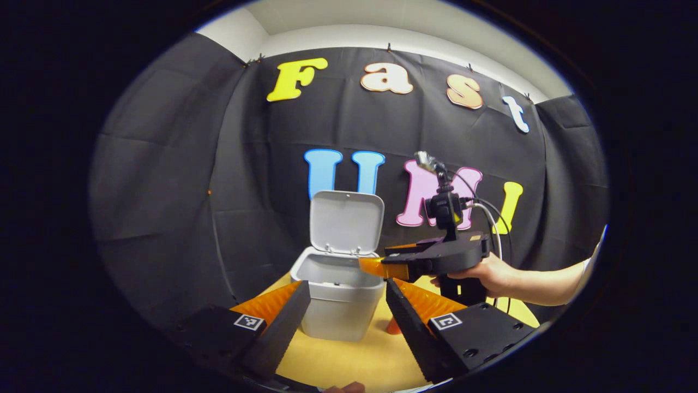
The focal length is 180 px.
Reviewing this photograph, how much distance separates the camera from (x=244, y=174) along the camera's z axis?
2.492 ft

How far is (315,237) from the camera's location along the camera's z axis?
502 mm

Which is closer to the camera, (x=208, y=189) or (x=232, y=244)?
(x=208, y=189)

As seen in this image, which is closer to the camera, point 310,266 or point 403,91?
point 310,266

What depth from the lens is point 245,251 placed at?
2.599 feet

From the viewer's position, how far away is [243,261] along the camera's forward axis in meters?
0.783

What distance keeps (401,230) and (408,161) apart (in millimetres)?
335

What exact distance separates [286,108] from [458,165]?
84.7cm

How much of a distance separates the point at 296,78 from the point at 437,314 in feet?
3.373

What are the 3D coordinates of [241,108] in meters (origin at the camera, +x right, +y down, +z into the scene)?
(-0.573, -0.557, 0.669)

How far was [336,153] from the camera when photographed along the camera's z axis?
2.339 feet

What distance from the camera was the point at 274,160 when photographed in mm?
769

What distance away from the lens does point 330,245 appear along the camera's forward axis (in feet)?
1.663

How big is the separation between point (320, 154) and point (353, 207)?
0.382 m

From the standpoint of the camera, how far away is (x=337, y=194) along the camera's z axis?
1.521 feet

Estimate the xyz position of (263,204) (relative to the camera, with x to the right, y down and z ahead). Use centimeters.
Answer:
(-44.9, 1.6, 83.0)

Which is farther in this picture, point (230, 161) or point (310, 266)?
point (230, 161)

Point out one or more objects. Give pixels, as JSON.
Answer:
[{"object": "yellow-brown table", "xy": [349, 360]}]
